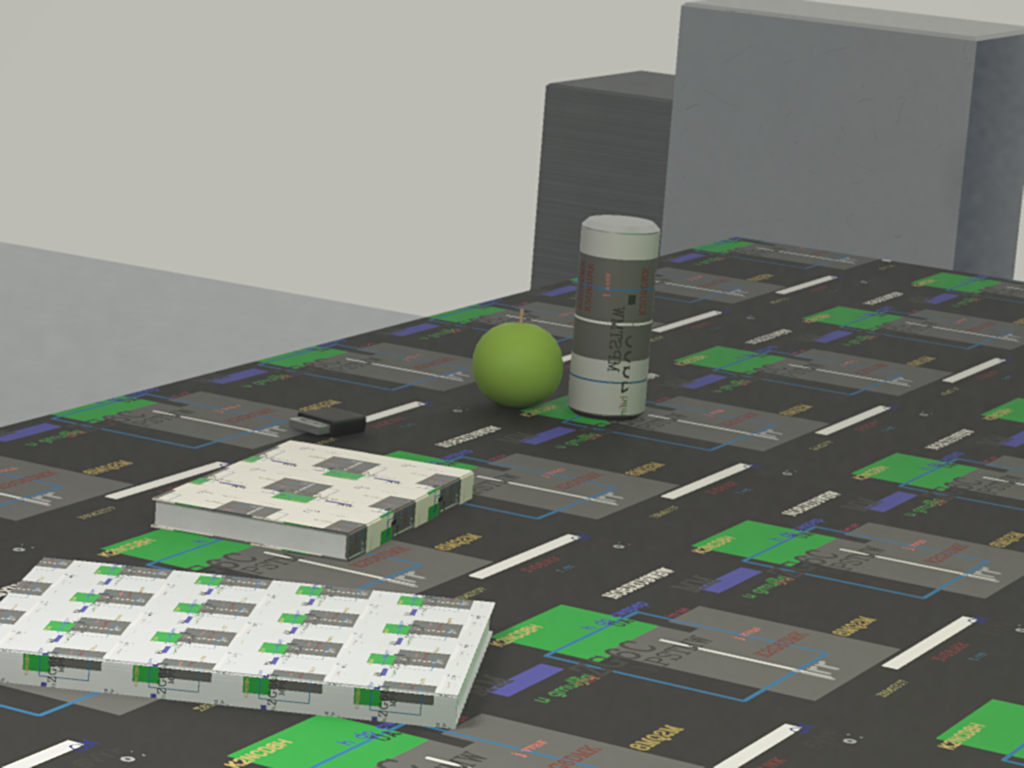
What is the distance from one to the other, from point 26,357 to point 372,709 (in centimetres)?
487.3

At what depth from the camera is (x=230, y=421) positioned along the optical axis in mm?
2048

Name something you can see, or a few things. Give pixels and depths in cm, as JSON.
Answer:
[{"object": "plug", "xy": [329, 422], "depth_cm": 202.3}]

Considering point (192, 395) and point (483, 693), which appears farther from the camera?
point (192, 395)

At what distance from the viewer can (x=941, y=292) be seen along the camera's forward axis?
8.999ft

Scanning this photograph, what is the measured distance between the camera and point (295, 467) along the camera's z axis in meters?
1.868

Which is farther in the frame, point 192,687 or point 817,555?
point 817,555

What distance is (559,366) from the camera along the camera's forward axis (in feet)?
7.024

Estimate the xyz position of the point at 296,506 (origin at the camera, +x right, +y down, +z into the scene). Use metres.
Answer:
(-0.122, 0.069, 1.777)

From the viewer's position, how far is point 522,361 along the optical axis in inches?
83.58

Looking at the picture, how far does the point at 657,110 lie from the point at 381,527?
8.089 ft

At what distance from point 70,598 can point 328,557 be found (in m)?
0.208

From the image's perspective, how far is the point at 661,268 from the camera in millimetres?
2757

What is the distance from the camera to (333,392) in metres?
2.158

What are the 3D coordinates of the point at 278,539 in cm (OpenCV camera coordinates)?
(-13.0, 8.6, 174.8)

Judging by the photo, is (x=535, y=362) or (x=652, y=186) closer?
(x=535, y=362)

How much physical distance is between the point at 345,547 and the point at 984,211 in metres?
1.673

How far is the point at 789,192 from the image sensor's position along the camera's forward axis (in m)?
3.294
